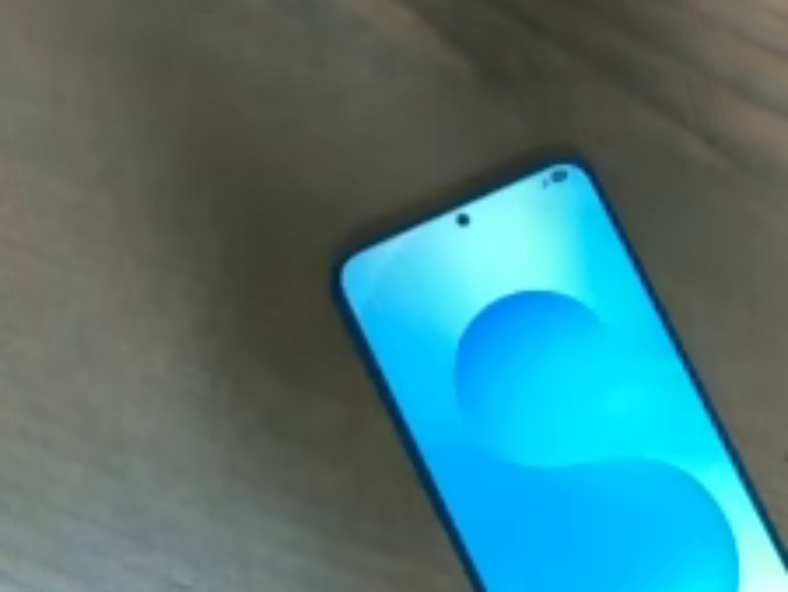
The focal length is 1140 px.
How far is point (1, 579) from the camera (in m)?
0.267
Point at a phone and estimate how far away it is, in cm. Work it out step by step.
Position in the image: (625, 558)
Edges: (459, 552), (716, 424)
Span in pixels = √((716 − 459)² + (552 − 424)²) = 287 px
True span ≈ 7.3 cm
Depth = focal length × true span / span in pixels = 1140 × 7.3 / 287 = 29.0 cm
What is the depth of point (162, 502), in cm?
27.6
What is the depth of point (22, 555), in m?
0.269
